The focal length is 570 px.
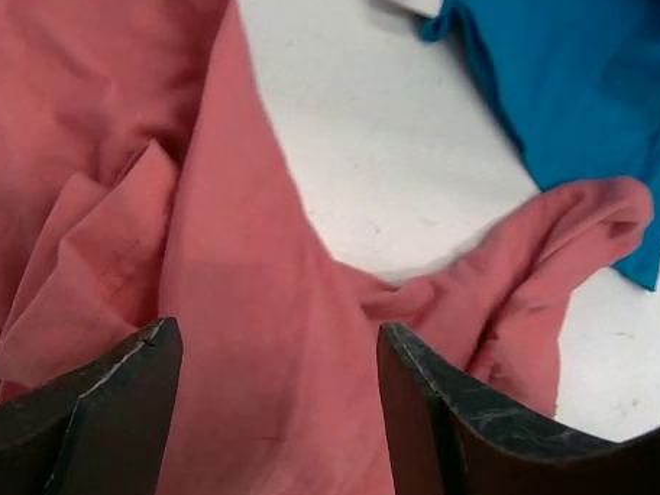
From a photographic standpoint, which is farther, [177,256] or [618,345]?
[618,345]

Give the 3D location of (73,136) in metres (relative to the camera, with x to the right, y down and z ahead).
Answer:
(-0.091, -0.039, 0.198)

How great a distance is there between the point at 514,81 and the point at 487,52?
0.030 m

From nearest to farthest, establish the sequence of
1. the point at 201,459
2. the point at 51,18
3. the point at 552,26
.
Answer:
the point at 201,459, the point at 51,18, the point at 552,26

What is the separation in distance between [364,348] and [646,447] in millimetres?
188

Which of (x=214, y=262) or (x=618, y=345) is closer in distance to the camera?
(x=214, y=262)

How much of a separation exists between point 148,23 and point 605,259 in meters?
0.310

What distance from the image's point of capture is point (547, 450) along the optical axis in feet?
0.218

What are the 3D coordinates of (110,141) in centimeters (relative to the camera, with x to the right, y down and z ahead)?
(-7.8, -3.8, 20.0)

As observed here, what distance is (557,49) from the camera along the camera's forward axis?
381 mm

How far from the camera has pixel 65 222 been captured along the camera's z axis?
18.1 centimetres

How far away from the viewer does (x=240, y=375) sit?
185 millimetres

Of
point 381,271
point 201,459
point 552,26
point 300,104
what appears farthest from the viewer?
point 552,26

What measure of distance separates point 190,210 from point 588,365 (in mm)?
319

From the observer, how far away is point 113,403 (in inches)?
3.78

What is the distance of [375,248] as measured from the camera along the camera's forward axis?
0.296 m

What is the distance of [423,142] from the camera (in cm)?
32.1

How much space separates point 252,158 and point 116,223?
56 mm

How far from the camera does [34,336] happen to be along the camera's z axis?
0.545 feet

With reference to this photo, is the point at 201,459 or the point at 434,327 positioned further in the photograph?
the point at 434,327

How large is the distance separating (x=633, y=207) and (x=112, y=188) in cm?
32.3

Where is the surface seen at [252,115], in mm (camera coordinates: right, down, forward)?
(-30, -50, 217)

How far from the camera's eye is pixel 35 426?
76mm
